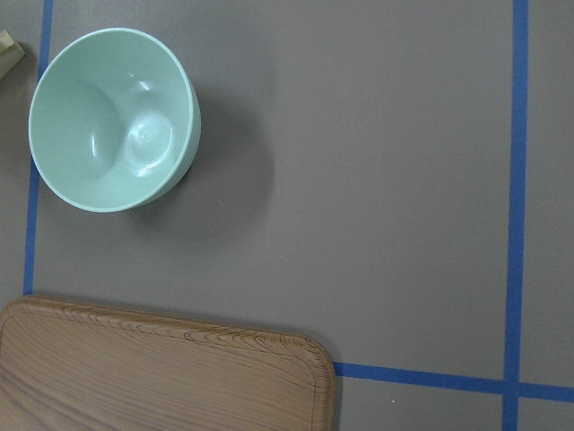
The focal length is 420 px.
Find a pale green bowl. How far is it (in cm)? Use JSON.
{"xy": [114, 126], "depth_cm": 35.4}
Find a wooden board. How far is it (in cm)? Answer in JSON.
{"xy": [84, 367], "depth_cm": 34.3}
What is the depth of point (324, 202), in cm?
32.0
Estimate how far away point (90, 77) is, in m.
0.333
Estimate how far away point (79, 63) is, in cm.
32.1
